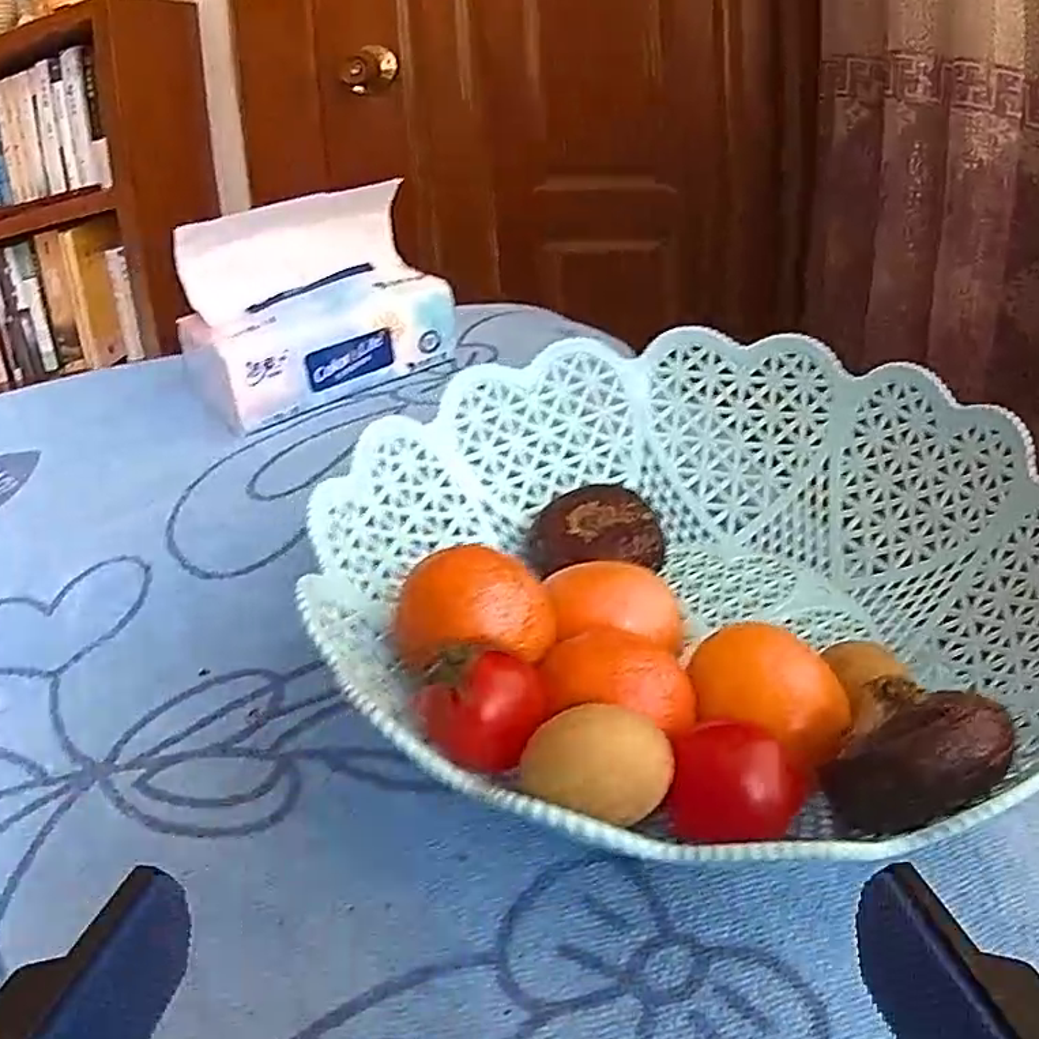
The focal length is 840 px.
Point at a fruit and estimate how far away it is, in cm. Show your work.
Pixel: (459, 593)
Opposite edges: (394, 611), (548, 600)
Apparent size = sqrt((548 - 394)^2 + (611 - 600)^2) = 154 px
Actual size: about 3.6 cm
Depth = focal length * actual size / apparent size = 840 * 3.6 / 154 = 19.6 cm
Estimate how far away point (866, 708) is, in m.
0.159
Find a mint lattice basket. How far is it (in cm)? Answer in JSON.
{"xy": [823, 500], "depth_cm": 27.2}
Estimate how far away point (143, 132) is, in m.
0.848
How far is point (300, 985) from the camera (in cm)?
16.5
